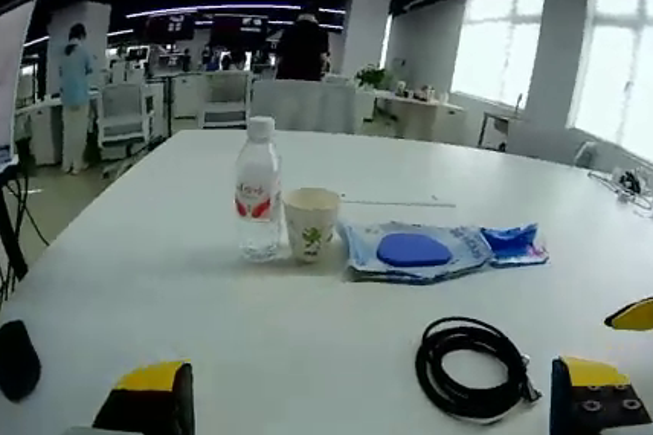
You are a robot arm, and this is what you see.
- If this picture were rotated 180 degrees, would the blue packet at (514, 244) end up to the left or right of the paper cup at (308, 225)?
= left
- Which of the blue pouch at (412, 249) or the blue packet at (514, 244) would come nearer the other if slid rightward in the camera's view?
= the blue pouch
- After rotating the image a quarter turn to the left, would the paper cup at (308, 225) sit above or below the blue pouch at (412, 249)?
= below
